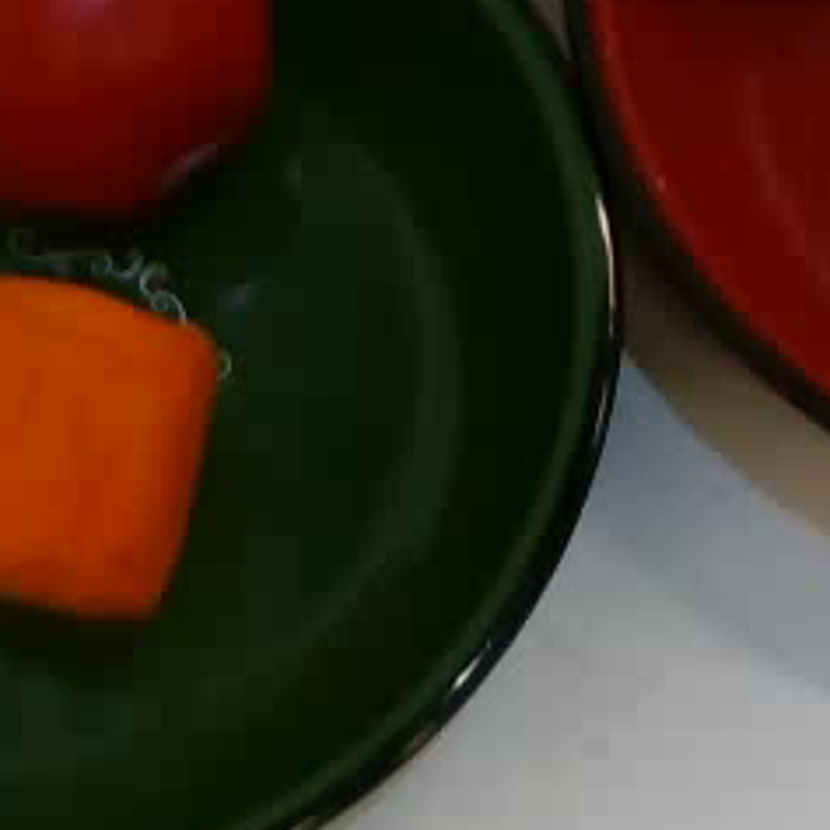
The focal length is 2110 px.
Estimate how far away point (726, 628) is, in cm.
38.3
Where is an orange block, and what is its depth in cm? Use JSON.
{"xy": [40, 404], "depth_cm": 34.8}
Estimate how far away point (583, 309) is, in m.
0.368
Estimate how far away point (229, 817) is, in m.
0.360
